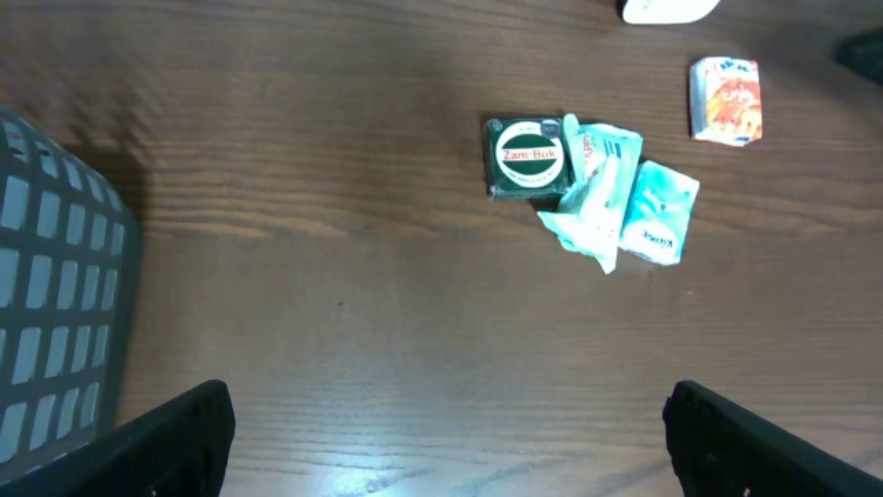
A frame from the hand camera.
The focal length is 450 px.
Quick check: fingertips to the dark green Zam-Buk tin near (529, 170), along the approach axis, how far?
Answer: 11.1 inches from the fingertips.
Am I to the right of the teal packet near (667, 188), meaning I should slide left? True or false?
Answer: False
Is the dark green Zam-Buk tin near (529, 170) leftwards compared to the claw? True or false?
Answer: False
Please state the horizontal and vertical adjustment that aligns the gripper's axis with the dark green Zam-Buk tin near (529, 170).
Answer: Move 2.7 inches right and 1.1 inches down.
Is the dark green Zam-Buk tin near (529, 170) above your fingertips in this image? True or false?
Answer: True.
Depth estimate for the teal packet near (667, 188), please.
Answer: 14.4 inches, roughly.
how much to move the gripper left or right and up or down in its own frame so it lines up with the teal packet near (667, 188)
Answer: Move 7.2 inches right and 1.7 inches down.
